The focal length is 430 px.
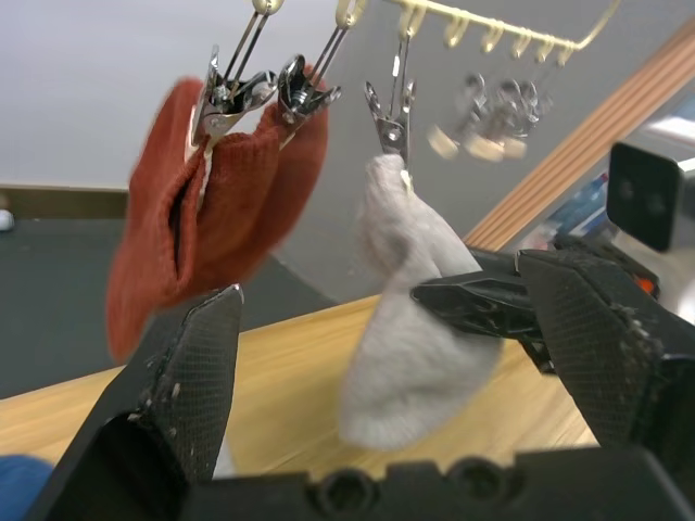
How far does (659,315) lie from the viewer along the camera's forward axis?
6.8 cm

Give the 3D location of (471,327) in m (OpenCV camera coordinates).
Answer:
(0.044, 0.025, 0.159)

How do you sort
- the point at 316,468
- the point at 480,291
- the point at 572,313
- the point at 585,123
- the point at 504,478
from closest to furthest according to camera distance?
1. the point at 504,478
2. the point at 572,313
3. the point at 480,291
4. the point at 316,468
5. the point at 585,123

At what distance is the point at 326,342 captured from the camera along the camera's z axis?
1.292ft

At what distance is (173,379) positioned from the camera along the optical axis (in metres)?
0.067

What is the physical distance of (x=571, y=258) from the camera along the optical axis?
8.9 centimetres

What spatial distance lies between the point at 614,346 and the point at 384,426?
11.7 centimetres

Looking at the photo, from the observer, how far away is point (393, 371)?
163 millimetres

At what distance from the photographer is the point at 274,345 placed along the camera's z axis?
35.8 centimetres

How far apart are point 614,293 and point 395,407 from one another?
113 millimetres

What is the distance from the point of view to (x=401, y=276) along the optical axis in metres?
0.161

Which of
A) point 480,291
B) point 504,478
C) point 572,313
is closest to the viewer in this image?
point 504,478

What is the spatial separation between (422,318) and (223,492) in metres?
0.114

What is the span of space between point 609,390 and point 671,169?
11.8cm

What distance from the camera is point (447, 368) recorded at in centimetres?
16.4

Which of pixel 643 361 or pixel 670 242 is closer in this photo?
pixel 643 361

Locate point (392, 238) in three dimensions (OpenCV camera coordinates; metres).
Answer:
(0.015, -0.008, 0.159)

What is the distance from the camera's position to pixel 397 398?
0.169 m

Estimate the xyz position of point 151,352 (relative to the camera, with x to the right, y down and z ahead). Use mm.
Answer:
(-33, 15, 71)

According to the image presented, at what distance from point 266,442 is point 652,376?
11.29 inches

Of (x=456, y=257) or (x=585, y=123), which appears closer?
(x=456, y=257)

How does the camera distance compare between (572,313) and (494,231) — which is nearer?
(572,313)

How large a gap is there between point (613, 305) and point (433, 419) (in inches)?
4.69
